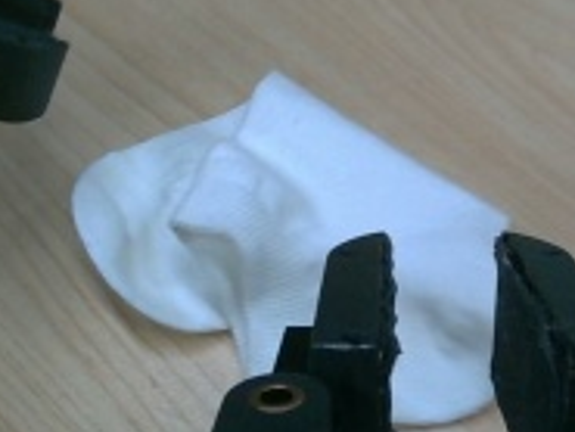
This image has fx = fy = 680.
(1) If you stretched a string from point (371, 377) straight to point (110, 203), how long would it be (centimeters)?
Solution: 13.1 centimeters
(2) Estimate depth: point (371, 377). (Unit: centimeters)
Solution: 7.3 centimeters
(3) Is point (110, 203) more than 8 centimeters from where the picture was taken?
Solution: Yes
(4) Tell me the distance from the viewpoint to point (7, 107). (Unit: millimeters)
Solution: 182 millimeters
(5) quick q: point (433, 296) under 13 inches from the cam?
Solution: Yes
